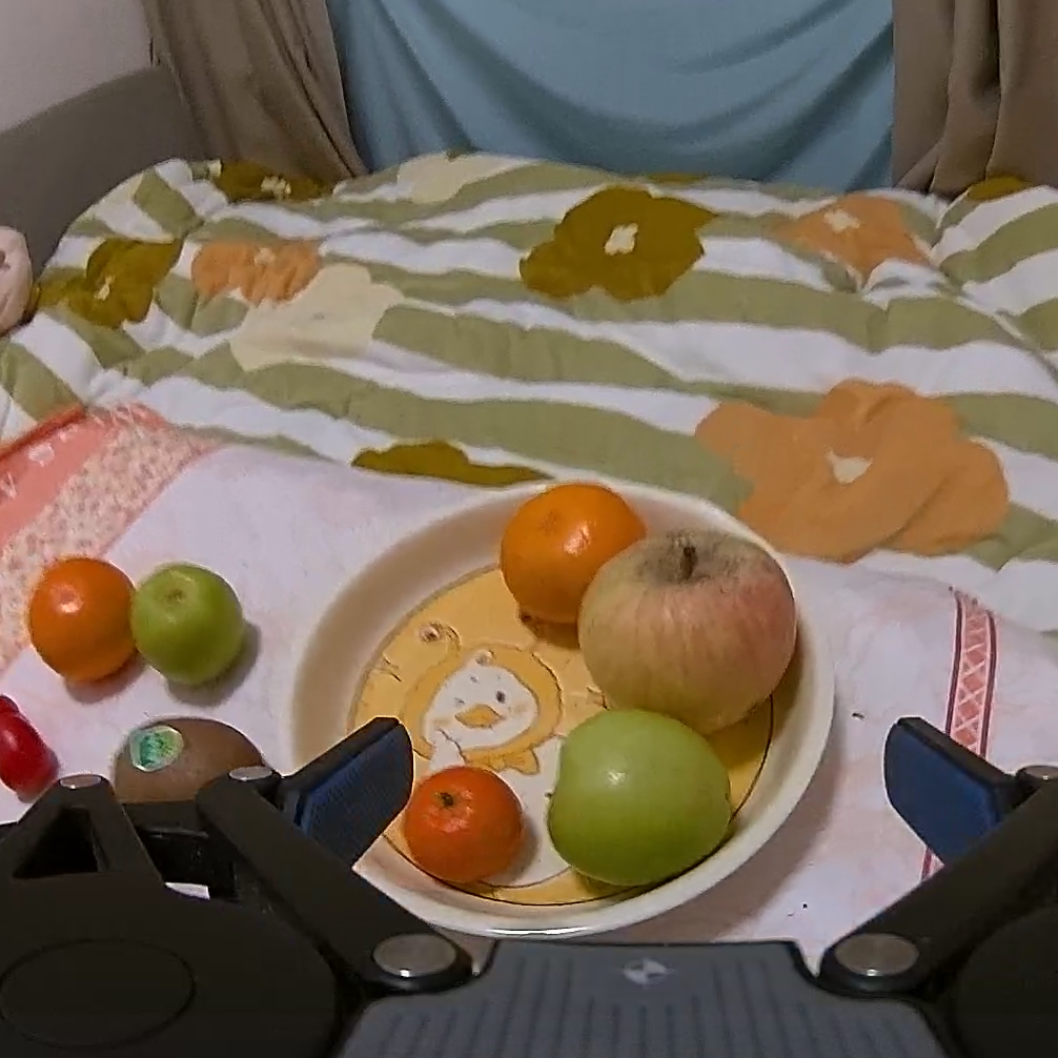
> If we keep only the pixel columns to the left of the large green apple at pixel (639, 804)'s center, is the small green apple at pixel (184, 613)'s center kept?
yes
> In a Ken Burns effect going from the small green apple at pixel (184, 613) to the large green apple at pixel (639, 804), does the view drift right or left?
right
